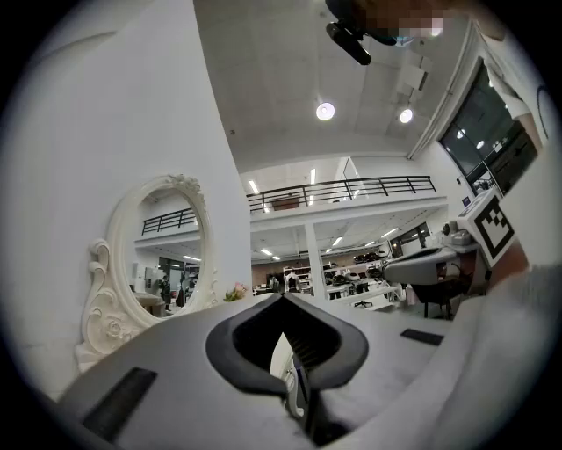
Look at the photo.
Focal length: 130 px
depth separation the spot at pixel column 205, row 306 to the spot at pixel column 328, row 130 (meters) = 3.31
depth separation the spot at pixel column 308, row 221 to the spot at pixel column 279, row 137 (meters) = 0.57
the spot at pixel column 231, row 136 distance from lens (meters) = 3.88
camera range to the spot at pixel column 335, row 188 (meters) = 3.93
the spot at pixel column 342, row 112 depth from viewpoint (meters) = 3.28
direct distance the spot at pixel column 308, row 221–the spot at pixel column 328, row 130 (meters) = 3.33
